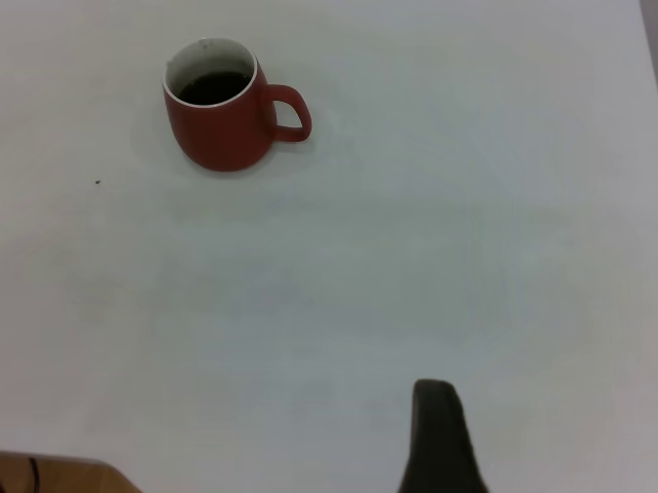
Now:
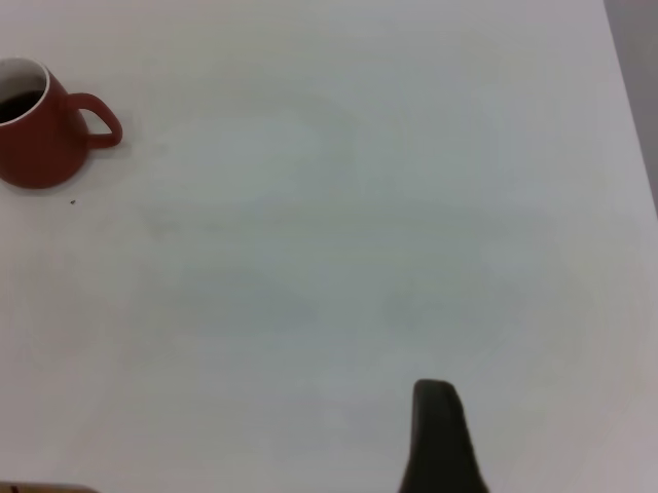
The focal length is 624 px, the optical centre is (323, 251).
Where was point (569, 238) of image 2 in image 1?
[594, 236]
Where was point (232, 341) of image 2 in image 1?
[251, 326]
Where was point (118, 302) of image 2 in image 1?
[140, 284]
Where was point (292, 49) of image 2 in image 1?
[320, 38]
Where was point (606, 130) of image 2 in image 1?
[637, 127]
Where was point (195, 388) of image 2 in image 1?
[213, 371]
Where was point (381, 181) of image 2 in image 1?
[405, 172]
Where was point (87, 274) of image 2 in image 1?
[111, 255]
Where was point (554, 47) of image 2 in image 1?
[587, 41]
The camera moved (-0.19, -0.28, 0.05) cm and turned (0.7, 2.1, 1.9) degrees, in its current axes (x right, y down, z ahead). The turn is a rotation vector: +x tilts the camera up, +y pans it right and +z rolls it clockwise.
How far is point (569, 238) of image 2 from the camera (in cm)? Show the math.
Match in image 1: (594, 236)
Lens distortion: small
With the camera's turn undone = (594, 236) rotated by (-0.7, -2.1, -1.9) degrees = (567, 235)
Shift in y = 235 - 238 = -3 px, too small to triangulate
Depth ≈ 54.7 cm
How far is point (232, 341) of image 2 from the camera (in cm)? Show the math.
Match in image 1: (251, 326)
Lens distortion: small
With the camera's turn undone = (251, 326) rotated by (-0.7, -2.1, -1.9) degrees = (230, 337)
Shift in y = 337 - 341 = -4 px, too small to triangulate
Depth ≈ 50.0 cm
